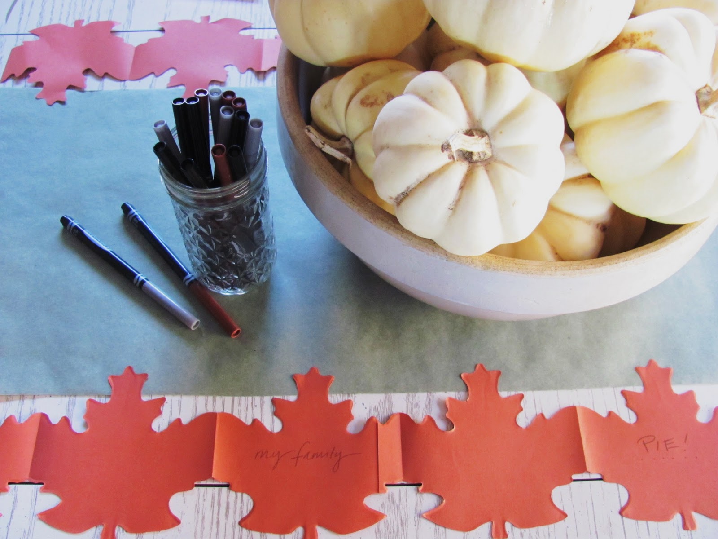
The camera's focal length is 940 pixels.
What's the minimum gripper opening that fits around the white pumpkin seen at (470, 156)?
About 100 mm
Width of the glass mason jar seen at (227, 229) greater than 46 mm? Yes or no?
Yes
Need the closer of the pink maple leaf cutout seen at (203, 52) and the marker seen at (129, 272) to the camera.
The marker
